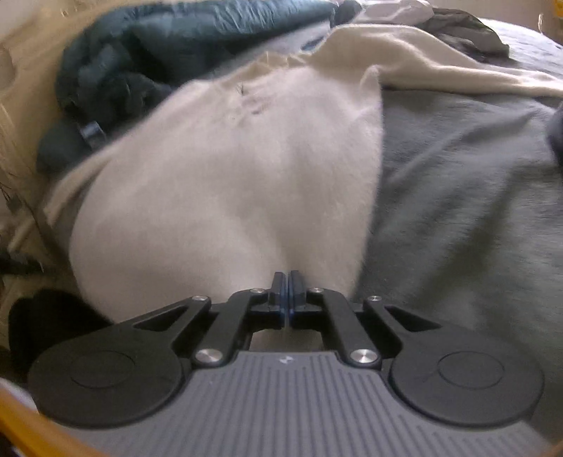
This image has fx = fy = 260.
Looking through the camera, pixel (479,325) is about four inches away.
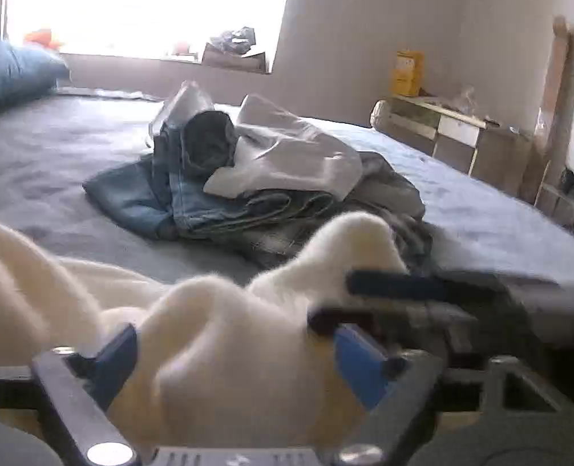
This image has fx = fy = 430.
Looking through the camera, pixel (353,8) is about eighty-three inches away.
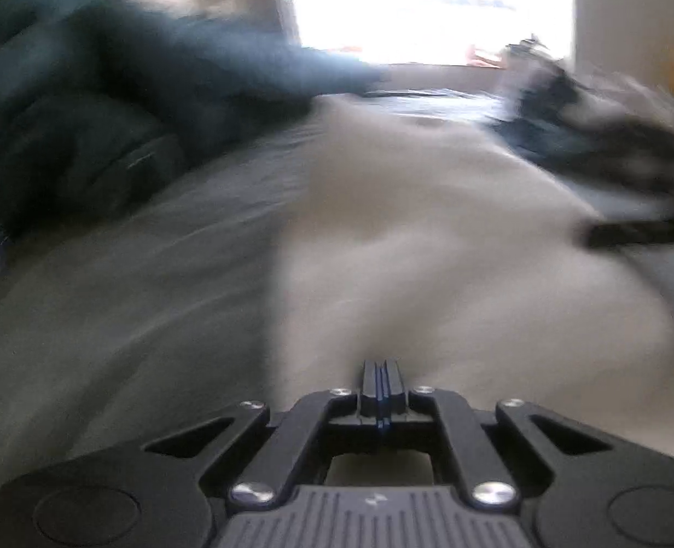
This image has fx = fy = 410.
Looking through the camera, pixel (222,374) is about seven inches away.
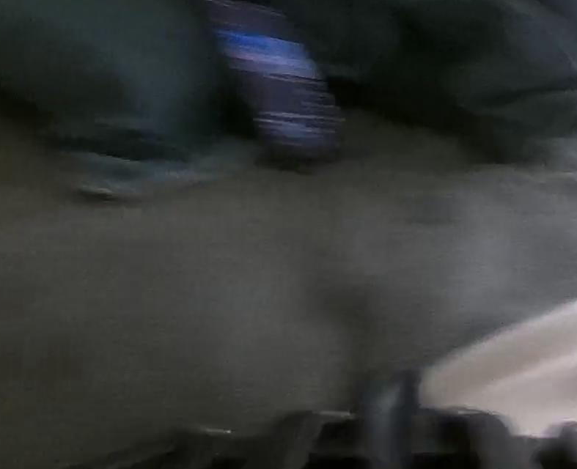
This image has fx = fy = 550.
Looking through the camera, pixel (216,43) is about fifteen inches away.
